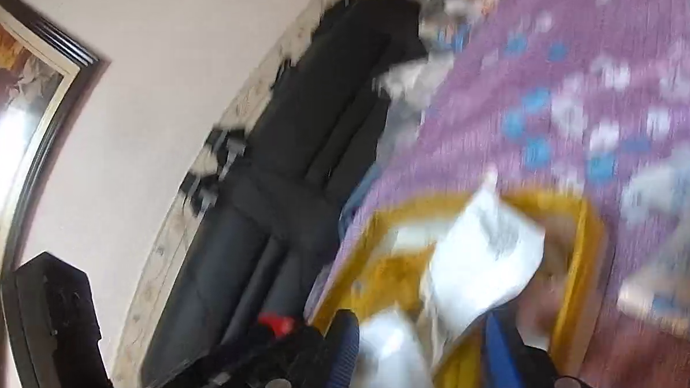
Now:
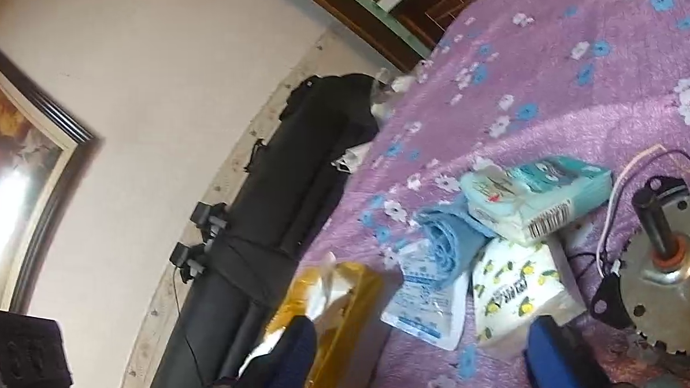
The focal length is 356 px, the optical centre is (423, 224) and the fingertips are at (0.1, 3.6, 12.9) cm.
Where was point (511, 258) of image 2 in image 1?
out of view
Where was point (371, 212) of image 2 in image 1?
[521, 118]
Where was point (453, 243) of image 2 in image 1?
out of view
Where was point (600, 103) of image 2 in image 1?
out of view
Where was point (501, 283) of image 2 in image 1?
out of view
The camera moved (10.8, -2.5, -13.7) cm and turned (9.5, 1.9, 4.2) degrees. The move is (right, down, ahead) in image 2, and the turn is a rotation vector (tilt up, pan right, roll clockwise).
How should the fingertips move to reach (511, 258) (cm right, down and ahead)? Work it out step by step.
In image 1: out of view, so can't triangulate
Depth ≈ 18.6 cm
Right of the camera = (x - centre x) · depth / focal length = (511 - 423) · 18.6 / 356 = 4.6 cm
Down from the camera = (y - centre y) · depth / focal length = (258 - 224) · 18.6 / 356 = 1.8 cm
Offset = (right, down, depth) - fingertips = (4.6, 1.8, 18.6) - (0.1, 3.6, 12.9) = (4.5, -1.8, 5.7) cm
Between the fingers? no
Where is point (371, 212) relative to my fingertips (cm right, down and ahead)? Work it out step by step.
In image 1: (521, 118)
Lens distortion: small
Without the rotation = (521, 118) rotated by (-9.5, -1.9, -4.2) degrees = (500, 174)
Disparity in x = 500 - 371 = 129 px
Pixels from centre = 500 - 423 = 77 px
Depth = (focal length · move right - pixels from centre · move ahead) / disparity = (356 · 10.8 - 77 · (-13.7)) / 129 = (3844.8 - (-1054.9)) / 129 = 4899.7 / 129 = 38.0 cm
Right of the camera = (x - centre x) · depth / focal length = (371 - 423) · 38.0 / 356 = -5.6 cm
Down from the camera = (y - centre y) · depth / focal length = (212 - 224) · 38.0 / 356 = -1.3 cm
Offset = (right, down, depth) - fingertips = (-5.6, -1.3, 38.0) - (0.1, 3.6, 12.9) = (-5.7, -4.9, 25.1) cm
Between the fingers? no
